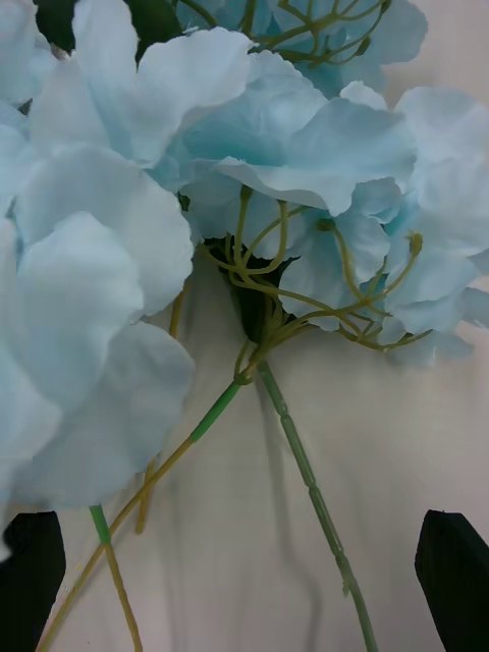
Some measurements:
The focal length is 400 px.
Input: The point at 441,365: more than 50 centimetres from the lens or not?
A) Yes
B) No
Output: B)
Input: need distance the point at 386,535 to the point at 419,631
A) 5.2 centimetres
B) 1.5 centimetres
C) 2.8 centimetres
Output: A)
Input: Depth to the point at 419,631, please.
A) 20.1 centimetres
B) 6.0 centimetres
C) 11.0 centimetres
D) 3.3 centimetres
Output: A)
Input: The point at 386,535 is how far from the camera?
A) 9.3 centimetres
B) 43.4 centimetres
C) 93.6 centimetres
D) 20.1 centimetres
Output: D)
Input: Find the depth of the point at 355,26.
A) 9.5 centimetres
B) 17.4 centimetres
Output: B)
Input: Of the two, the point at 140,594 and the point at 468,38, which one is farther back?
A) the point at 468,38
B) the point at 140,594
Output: A)
